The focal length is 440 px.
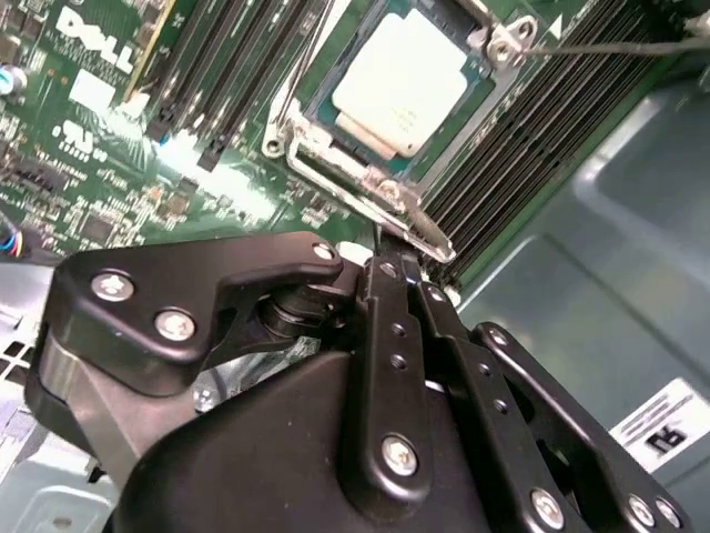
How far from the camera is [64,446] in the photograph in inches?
5.68

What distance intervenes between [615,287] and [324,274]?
0.113 m

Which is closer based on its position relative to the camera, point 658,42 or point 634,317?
point 634,317

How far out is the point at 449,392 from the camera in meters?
0.097

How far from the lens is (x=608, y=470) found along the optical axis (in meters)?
0.090

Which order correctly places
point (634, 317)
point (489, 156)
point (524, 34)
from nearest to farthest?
point (634, 317) → point (524, 34) → point (489, 156)

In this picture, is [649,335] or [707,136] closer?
[649,335]

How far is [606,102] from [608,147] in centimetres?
2.0

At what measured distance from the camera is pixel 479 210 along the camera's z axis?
0.668 feet

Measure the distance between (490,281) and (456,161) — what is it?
63 millimetres

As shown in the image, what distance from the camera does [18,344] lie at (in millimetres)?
218

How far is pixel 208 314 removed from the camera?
77mm

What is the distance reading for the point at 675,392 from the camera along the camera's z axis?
127 mm

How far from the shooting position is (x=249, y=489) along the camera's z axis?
5.7 cm

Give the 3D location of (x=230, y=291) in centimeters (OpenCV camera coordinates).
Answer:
(-2.5, 0.6, 9.0)

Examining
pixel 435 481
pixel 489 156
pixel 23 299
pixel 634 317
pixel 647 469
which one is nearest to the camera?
pixel 435 481

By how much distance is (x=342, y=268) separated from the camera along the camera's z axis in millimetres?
121

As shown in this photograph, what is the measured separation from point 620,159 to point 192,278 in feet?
0.620

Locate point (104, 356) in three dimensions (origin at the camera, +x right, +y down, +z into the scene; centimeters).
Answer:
(-3.8, 1.4, 6.7)

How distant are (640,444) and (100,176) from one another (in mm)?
215

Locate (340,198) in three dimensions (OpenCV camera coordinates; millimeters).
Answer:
(-6, -28, 191)

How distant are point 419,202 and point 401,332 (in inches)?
4.40

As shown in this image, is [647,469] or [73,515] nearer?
[647,469]
